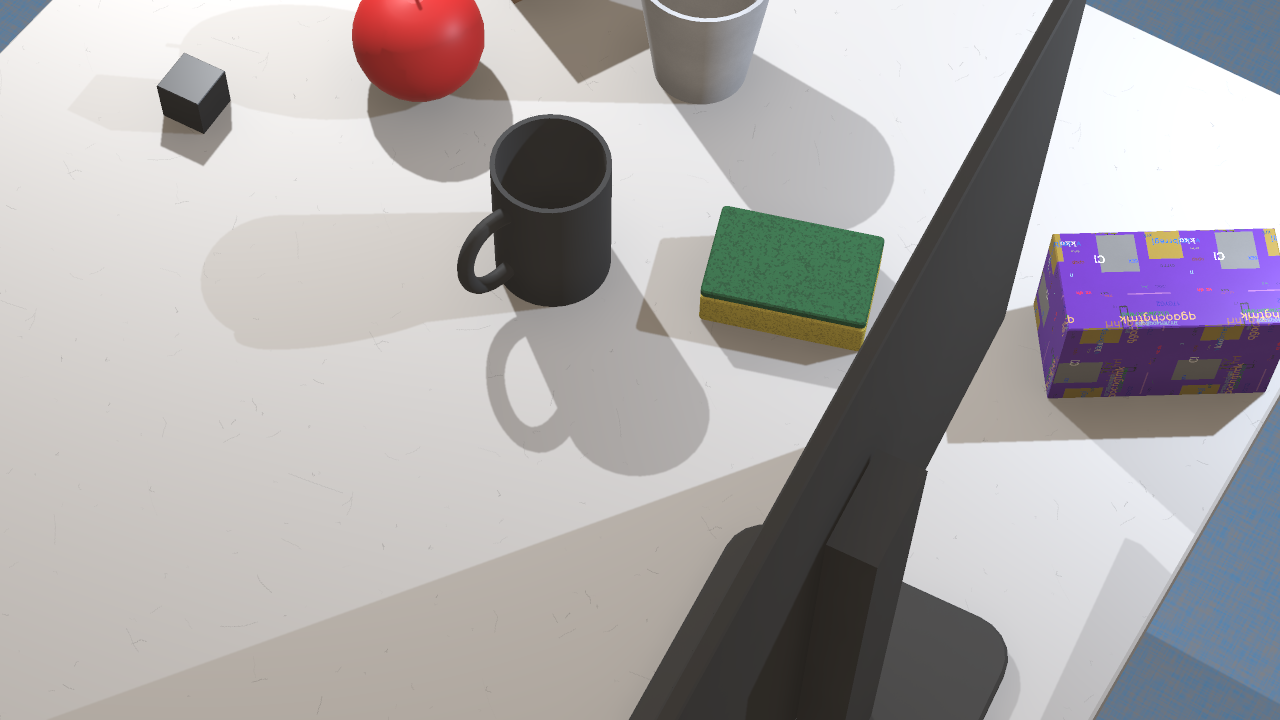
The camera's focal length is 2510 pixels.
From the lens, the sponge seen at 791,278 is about one hundred forty-eight centimetres away.
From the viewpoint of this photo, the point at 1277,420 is two hundred forty-three centimetres away.
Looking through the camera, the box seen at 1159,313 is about one hundred forty-two centimetres away.
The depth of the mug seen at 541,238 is one hundred forty-four centimetres.
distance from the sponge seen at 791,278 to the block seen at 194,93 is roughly thirty-nine centimetres
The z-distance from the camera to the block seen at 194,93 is one hundred fifty-five centimetres.
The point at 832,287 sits one hundred forty-eight centimetres from the camera.
